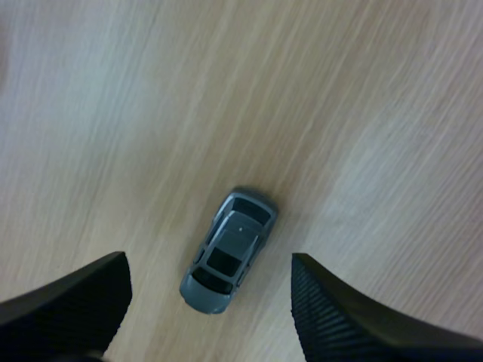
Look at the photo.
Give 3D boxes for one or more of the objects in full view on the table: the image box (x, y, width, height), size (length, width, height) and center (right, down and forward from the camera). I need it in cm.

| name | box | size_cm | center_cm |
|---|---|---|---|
| gray toy car | [180, 187, 98, 127] | [6.6, 2.5, 2.1] | [-0.7, 3.4, 14.1] |

